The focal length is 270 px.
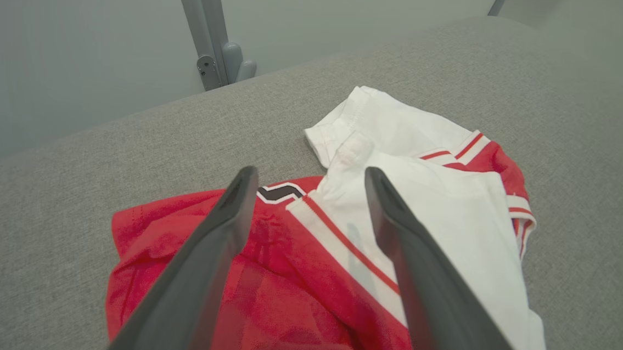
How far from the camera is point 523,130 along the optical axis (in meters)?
0.275

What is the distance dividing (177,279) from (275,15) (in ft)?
2.006

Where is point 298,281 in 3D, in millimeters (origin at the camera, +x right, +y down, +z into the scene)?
(-6, 52, 135)

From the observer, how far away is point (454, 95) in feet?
0.981

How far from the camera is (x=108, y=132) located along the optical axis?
0.823ft

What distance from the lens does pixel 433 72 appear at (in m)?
0.326

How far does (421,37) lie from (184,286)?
0.453m

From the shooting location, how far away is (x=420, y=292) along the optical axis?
0.065m

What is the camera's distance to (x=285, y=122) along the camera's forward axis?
0.259m

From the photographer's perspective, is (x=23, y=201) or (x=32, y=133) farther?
(x=32, y=133)

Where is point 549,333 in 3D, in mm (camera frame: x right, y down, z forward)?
(152, 102, 173)

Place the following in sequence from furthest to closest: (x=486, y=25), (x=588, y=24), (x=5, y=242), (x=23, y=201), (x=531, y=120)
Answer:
(x=588, y=24) > (x=486, y=25) > (x=531, y=120) > (x=23, y=201) > (x=5, y=242)

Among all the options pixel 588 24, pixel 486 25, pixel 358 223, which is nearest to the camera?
pixel 358 223

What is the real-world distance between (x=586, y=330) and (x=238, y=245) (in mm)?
240

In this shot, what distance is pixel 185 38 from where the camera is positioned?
47.6 centimetres

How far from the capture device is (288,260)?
13.4 centimetres

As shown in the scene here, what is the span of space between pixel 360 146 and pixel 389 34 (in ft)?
2.440

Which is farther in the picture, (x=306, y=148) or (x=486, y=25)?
(x=486, y=25)

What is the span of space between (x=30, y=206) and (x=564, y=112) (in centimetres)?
52.5

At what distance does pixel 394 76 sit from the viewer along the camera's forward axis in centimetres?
31.7

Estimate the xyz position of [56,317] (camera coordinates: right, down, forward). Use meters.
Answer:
(-0.153, 0.086, 0.151)

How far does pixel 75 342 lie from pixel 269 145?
18.2cm

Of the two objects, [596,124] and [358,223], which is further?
[596,124]
